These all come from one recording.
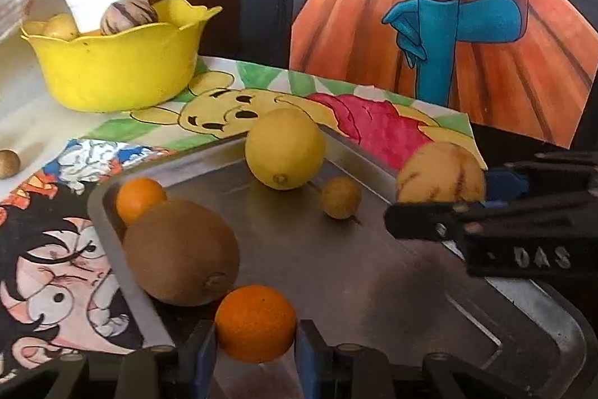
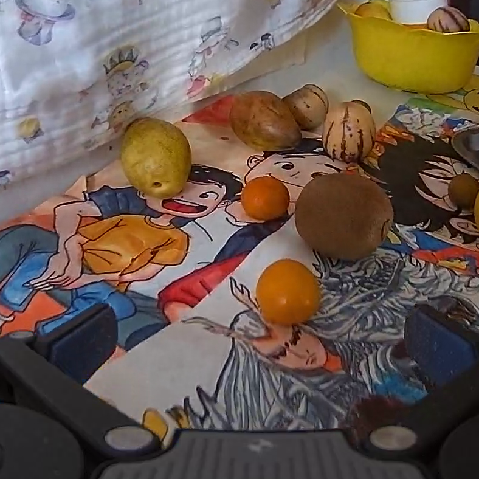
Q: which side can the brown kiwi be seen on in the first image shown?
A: Left.
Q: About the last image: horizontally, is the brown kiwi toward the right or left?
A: Right.
